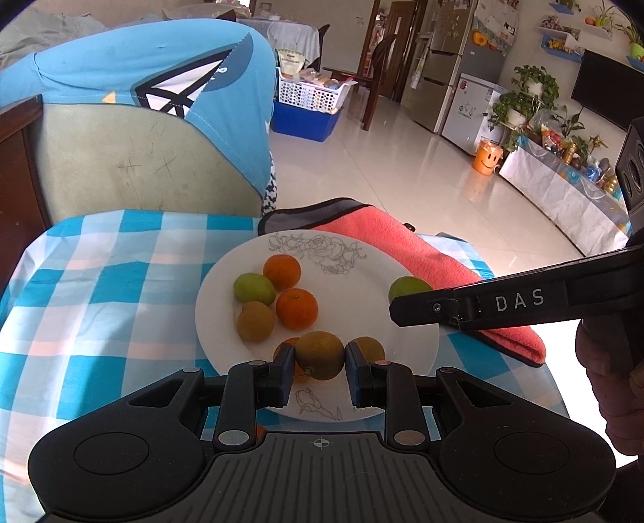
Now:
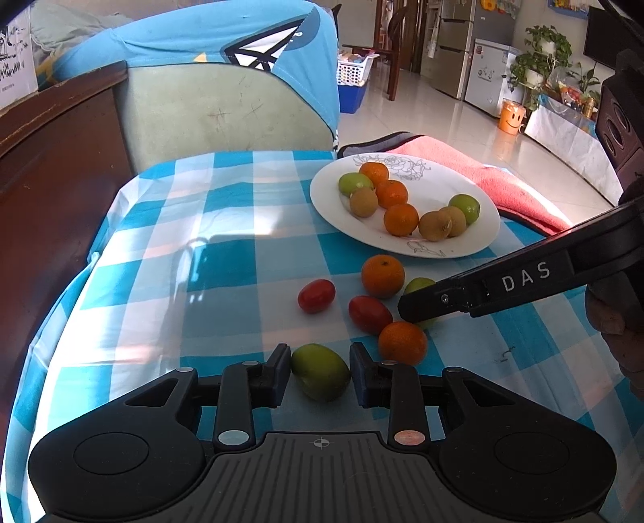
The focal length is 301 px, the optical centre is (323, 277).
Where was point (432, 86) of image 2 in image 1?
[410, 117]
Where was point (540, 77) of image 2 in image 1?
[522, 118]
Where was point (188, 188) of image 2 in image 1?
[88, 257]
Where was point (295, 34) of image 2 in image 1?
[218, 70]
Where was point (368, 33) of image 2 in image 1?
[353, 56]
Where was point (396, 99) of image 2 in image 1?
[370, 129]
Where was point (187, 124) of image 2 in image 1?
[97, 175]
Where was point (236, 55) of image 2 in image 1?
[148, 96]
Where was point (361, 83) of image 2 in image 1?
[334, 111]
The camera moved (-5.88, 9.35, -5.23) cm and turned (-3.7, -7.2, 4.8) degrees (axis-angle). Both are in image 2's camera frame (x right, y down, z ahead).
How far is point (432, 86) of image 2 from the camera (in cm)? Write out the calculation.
Match in image 1: (410, 117)
Lens distortion: too large to triangulate
Depth ≈ 284.9 cm
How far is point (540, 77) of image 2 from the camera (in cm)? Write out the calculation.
Match in image 1: (522, 118)
Lens distortion: too large to triangulate
Depth ≈ 151.1 cm
